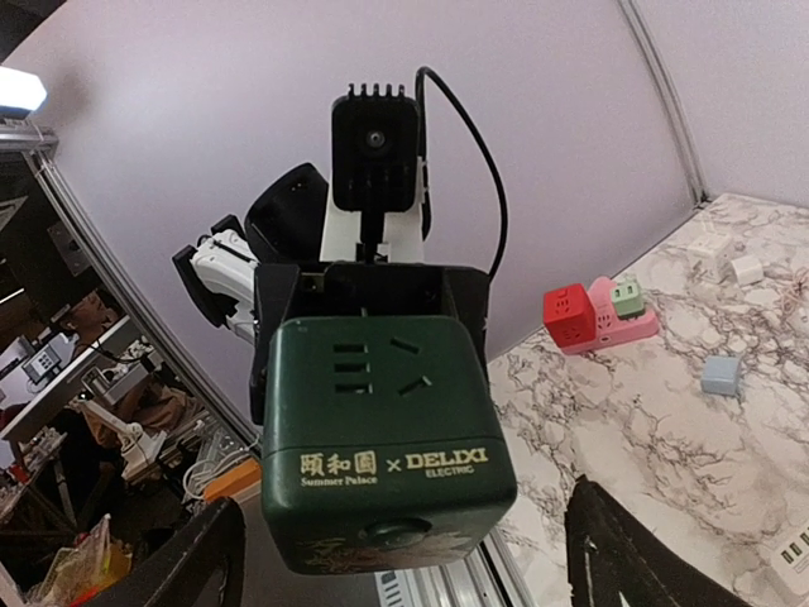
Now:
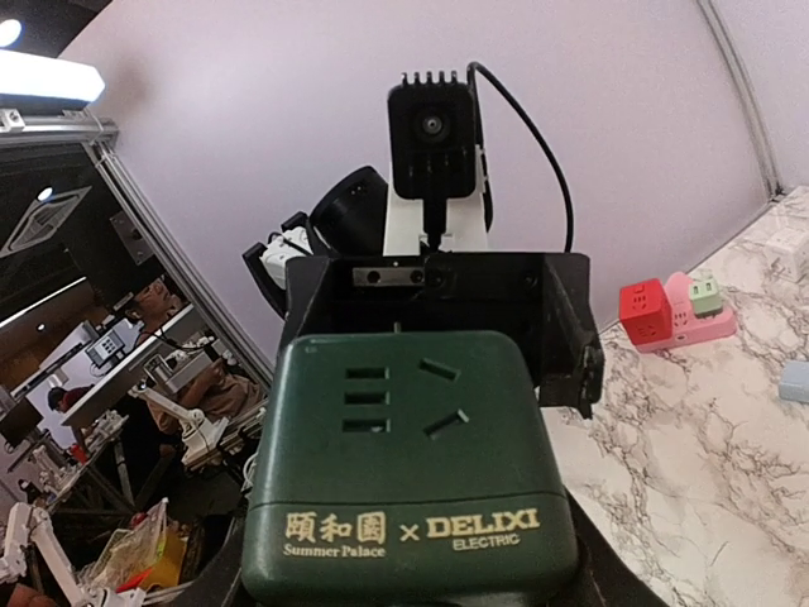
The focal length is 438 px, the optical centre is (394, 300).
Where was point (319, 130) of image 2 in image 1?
[252, 143]
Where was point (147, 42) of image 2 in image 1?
[89, 52]
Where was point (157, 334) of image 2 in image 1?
[94, 346]
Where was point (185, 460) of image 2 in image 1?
[125, 475]
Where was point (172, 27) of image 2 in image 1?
[114, 37]
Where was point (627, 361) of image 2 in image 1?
[553, 363]
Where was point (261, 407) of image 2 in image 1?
[198, 419]
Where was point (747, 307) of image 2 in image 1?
[670, 309]
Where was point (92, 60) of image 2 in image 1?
[35, 68]
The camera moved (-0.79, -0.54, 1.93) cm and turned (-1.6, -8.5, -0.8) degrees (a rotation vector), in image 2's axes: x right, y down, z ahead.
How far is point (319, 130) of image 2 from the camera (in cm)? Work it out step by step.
Match in image 1: (252, 143)
Lens distortion: too large to triangulate
Estimated depth ~ 60.9 cm
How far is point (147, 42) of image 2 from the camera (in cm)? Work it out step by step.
Match in image 1: (89, 52)
Lens distortion: too large to triangulate
Estimated depth ~ 54.0 cm
